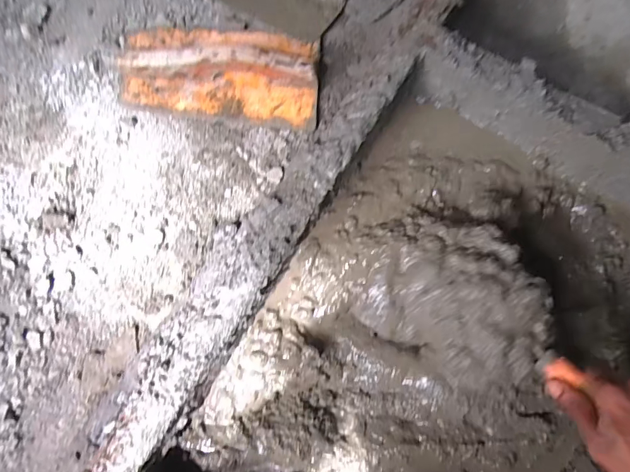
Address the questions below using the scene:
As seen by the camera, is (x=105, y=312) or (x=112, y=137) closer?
(x=105, y=312)

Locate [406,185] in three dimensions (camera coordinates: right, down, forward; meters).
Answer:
(0.115, -0.063, 0.512)

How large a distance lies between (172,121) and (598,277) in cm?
59.5

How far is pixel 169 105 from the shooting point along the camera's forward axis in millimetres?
550

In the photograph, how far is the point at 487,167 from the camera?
0.52 m

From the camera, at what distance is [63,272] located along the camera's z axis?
0.53m

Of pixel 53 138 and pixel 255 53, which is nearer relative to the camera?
pixel 255 53

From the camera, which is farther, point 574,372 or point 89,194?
point 89,194

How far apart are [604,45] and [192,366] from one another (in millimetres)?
723

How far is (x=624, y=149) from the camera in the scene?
0.45 meters

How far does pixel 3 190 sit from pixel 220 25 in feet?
1.25

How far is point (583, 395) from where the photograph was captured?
35.4 cm

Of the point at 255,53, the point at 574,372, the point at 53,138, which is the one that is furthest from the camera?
the point at 53,138

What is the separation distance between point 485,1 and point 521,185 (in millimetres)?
304

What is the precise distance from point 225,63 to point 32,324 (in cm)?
41.1

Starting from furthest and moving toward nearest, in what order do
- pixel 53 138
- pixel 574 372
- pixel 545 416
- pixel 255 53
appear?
1. pixel 53 138
2. pixel 255 53
3. pixel 545 416
4. pixel 574 372

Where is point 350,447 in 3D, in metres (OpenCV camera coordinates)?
(0.039, 0.238, 0.457)

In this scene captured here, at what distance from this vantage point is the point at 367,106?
0.45 metres

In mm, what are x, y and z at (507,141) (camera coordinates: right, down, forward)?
(253, -125, 532)

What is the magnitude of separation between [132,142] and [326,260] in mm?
326

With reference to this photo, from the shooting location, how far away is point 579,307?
485 millimetres

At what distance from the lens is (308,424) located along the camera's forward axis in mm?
467

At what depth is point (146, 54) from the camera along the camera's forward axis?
0.54 metres
